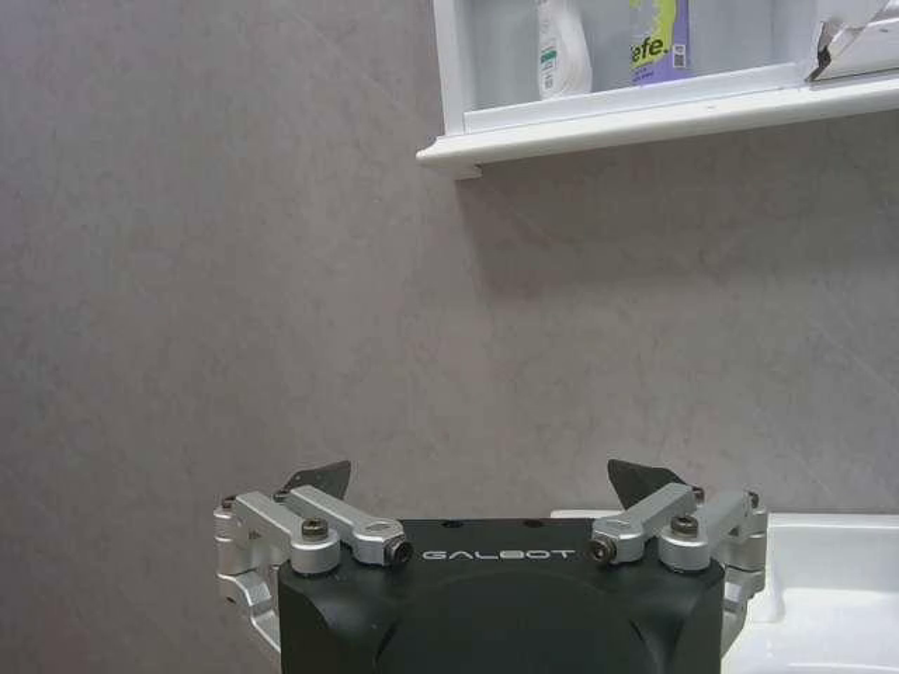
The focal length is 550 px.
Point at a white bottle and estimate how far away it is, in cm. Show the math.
Position in the image: (563, 63)
Edge pixels: (538, 49), (585, 49)
Size in the image = 585 − 538 = 47 px
Physical size ≈ 4.0 cm
Distance from the camera = focal length × physical size / size in the image = 550 × 4.0 / 47 = 46.8 cm
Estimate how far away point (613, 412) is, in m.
0.587
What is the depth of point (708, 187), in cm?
52.5
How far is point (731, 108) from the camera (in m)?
0.401
